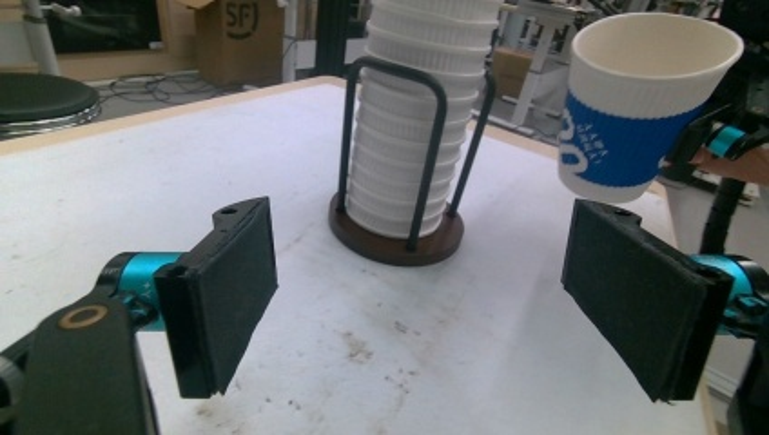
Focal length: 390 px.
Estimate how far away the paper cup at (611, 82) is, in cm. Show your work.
Actual span ≈ 7.0 cm
Opposite edges: (571, 54), (681, 131)
Apparent span = √((681 - 571)² + (131 - 54)²) = 134 px
Distance from the camera = focal length × actual span / apparent span = 390 × 7.0 / 134 = 20.4 cm
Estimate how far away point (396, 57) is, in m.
0.224
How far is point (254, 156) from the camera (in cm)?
38.1
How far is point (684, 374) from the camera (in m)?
0.069
